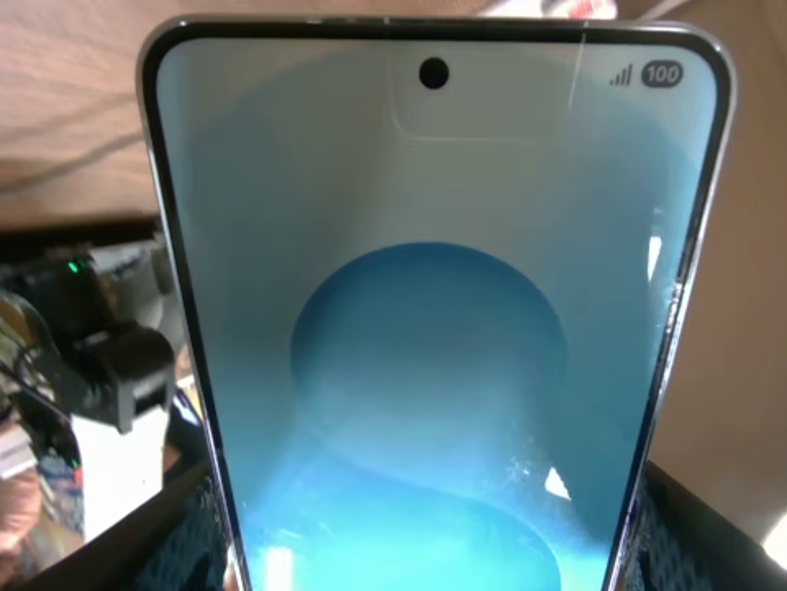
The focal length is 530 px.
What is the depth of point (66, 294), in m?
0.431
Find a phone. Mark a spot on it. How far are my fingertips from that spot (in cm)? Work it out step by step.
Where the fingertips would meet: pixel (426, 485), depth ≈ 9.5 cm
Phone: pixel (436, 178), depth ≈ 6.7 cm
Forward = object depth - fingertip depth = 6.7 - 9.5 = -2.8 cm
Right of the fingertips ≈ 0.2 cm
Down from the fingertips ≈ -4.9 cm
Total distance = √(forward² + right² + down²) = √((-2.8)² + 0.2² + (-4.9)²) = 5.6 cm
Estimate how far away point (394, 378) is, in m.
0.079
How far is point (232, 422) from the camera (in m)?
0.082
